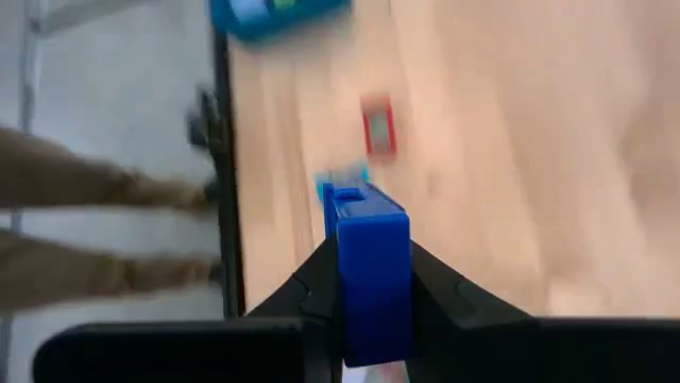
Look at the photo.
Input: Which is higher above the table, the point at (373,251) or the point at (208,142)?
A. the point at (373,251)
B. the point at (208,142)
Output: A.
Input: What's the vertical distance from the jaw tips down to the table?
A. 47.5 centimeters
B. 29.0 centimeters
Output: B.
